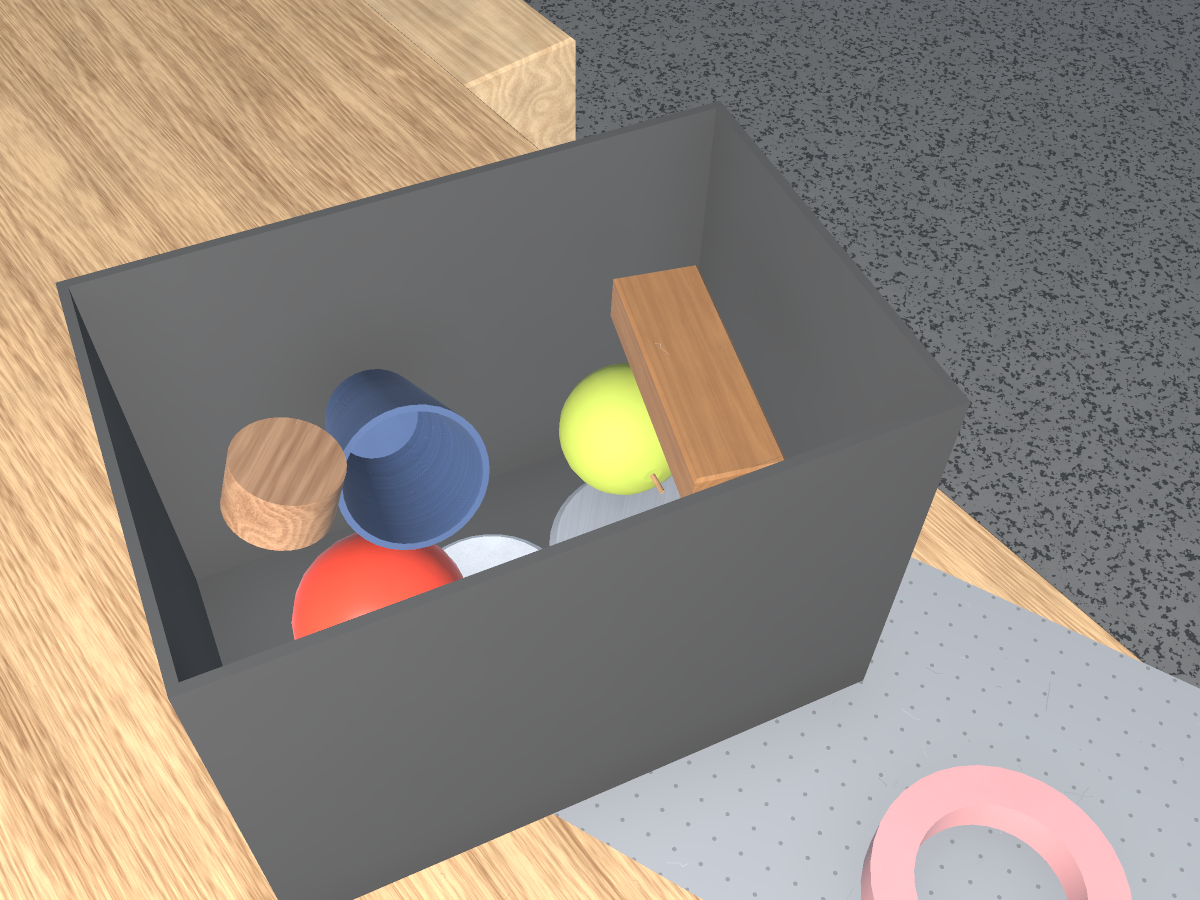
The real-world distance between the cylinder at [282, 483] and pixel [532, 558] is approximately 13 cm.
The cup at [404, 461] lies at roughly 61 cm from the camera.
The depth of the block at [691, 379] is 54 cm.
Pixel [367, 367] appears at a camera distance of 61 cm.
